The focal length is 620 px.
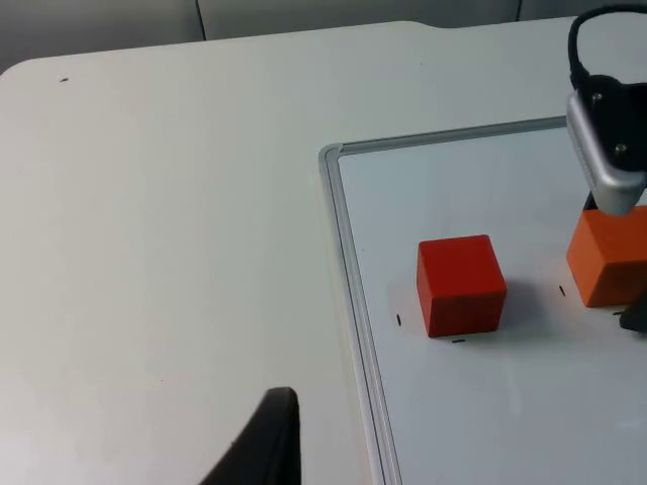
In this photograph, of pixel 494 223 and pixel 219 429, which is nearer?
pixel 219 429

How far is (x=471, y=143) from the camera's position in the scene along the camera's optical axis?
1.911 feet

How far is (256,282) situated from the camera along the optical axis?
492 mm

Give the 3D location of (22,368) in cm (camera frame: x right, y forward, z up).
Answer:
(-21.9, 45.1, -8.3)

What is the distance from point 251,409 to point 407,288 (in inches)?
5.83

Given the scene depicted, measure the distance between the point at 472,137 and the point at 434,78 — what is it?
0.113 metres

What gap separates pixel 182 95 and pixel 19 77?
0.664 ft

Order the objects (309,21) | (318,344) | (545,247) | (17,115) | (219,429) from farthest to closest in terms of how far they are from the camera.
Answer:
(309,21) > (17,115) > (545,247) > (318,344) > (219,429)

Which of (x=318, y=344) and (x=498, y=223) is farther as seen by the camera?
(x=498, y=223)

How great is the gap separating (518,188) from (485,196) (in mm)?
30

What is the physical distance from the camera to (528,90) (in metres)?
0.642

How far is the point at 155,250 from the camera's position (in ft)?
1.712

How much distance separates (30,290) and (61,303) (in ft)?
0.104

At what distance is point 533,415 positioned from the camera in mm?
400

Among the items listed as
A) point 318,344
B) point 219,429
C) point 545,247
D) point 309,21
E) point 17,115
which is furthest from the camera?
point 309,21

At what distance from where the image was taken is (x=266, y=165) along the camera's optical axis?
587 mm

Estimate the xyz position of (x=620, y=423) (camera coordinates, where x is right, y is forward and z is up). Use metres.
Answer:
(0.184, 0.394, -0.107)

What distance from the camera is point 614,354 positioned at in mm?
426

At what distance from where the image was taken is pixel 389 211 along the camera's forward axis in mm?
530

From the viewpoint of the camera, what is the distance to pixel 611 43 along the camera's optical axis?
69.1cm

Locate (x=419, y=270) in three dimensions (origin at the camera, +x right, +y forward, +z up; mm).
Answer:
(66, 446, -12)

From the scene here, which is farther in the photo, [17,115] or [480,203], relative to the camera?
[17,115]

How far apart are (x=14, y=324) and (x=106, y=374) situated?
0.308 ft
